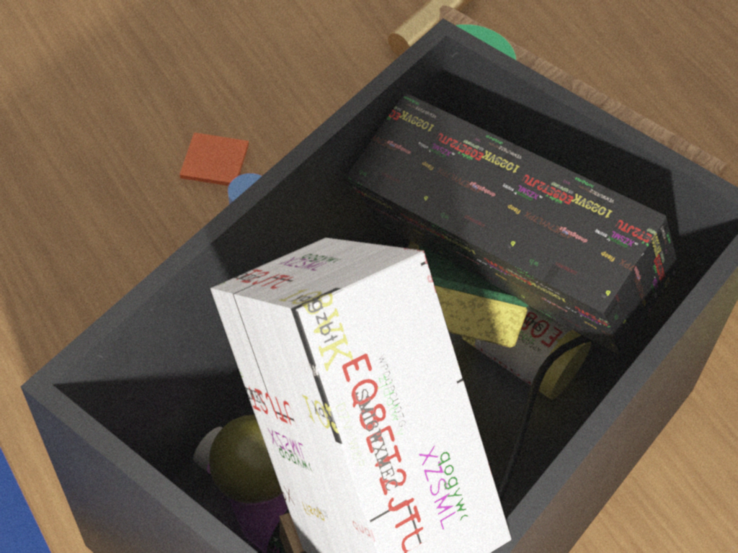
depth of the tile at pixel (214, 159)	41 in.
sensor-to-box at pixel (517, 221) distance	29 in.
true distance the tile at pixel (214, 159) to the box at pixel (517, 221)	15 in.
depth reading for the surface at (58, 330)	37 in.
depth at the ball at pixel (243, 463)	30 in.
